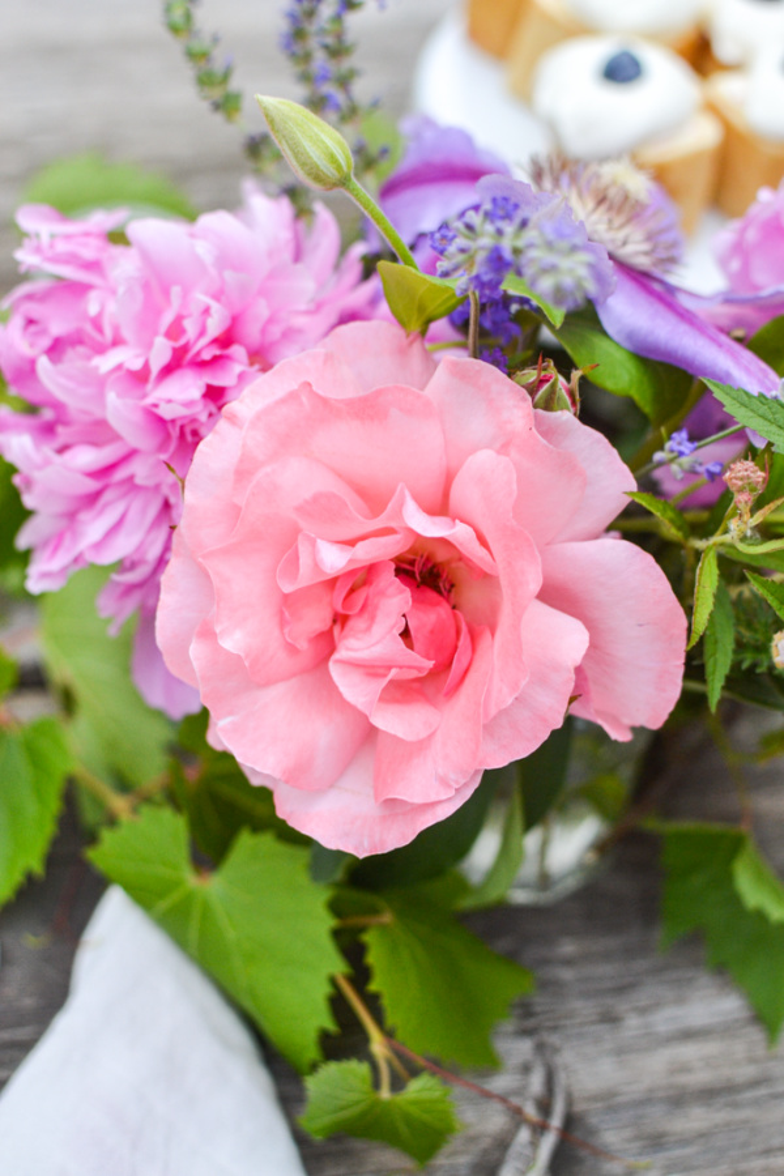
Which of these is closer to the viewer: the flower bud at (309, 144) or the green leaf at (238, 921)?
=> The flower bud.
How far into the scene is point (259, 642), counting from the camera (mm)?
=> 245 mm.
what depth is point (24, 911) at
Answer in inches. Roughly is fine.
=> 15 in.
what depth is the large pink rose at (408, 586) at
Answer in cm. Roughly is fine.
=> 26 cm.
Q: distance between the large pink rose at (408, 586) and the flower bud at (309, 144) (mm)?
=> 81 mm.
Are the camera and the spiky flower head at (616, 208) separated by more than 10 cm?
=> Yes.
